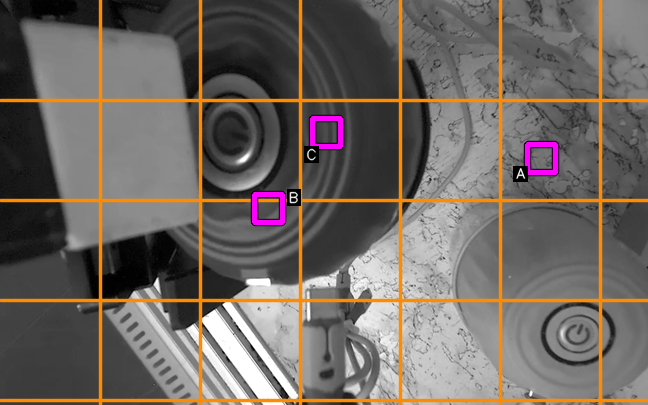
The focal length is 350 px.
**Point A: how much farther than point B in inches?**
Estimated 6.4 inches.

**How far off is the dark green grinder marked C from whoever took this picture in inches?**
Around 3.1 inches.

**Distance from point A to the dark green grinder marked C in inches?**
Roughly 9.1 inches.

